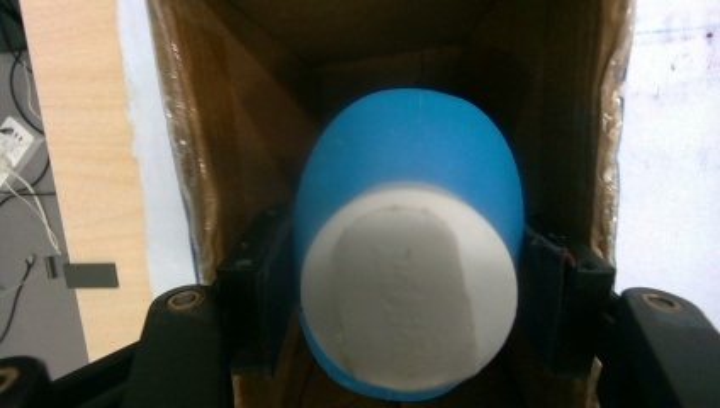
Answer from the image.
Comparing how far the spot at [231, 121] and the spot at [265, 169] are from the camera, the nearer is the spot at [231, 121].
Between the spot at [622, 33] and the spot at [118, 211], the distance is 33 centimeters.
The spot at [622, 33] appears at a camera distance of 7 centimeters.
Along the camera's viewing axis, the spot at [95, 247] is 30 centimeters out.
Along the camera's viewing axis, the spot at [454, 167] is 7 centimeters out.
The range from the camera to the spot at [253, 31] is 13 centimeters.
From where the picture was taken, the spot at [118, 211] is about 29 centimeters away.
